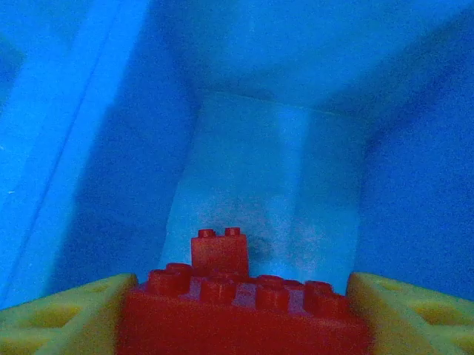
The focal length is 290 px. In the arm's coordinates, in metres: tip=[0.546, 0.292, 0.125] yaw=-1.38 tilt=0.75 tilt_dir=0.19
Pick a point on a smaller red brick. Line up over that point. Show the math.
Smaller red brick: pixel (220, 254)
Going straight down, the gripper lands at: (242, 287)
Error right in the picture ≈ -0.011 m
Error up in the picture ≈ 0.014 m
Picture right, in the arm's axes = (cos(yaw), sin(yaw)) = (cos(-1.38), sin(-1.38)) = (0.190, -0.982)
Picture up, in the arm's axes = (-sin(yaw), cos(yaw)) = (0.982, 0.190)
Move = error right × picture right + error up × picture up = -0.011 × (0.190, -0.982) + 0.014 × (0.982, 0.190) = (0.012, 0.013) m
Target = tip + move = (0.546, 0.292) + (0.012, 0.013) = (0.558, 0.305) m
Length of the move = √(0.012² + 0.013²) = 0.018 m
Already lined up (within 0.02 m)? 0.018 < 0.02, so yes
